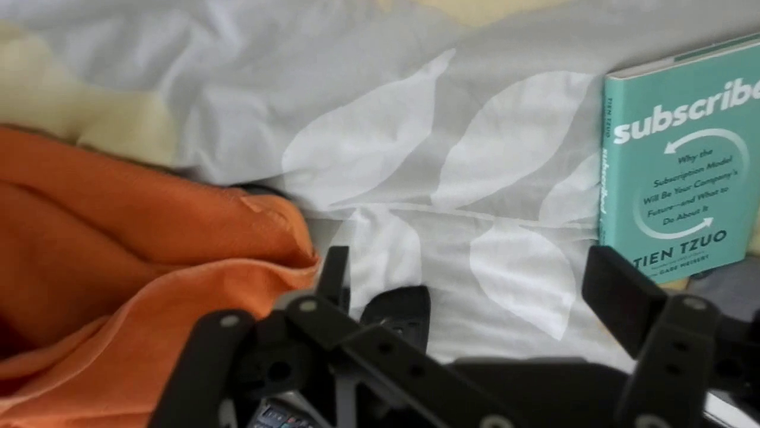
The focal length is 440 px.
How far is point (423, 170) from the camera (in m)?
0.356
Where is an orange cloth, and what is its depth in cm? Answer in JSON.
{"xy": [107, 238], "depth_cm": 31.9}
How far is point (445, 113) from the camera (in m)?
0.336
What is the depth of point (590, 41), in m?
0.332
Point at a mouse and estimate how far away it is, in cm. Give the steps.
Position in the image: (400, 308)
Edge pixels: (375, 296), (429, 322)
Span in pixels = √((429 - 375)² + (322 - 296)²) = 60 px
Actual span ≈ 5.6 cm
Depth = focal length · actual span / span in pixels = 440 · 5.6 / 60 = 41.1 cm
